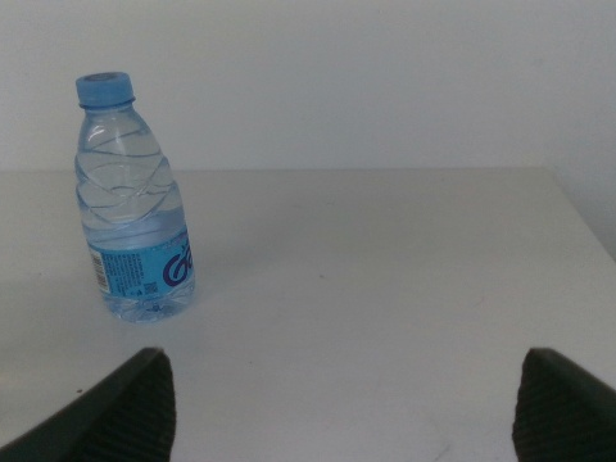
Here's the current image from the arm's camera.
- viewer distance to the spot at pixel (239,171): 65 centimeters
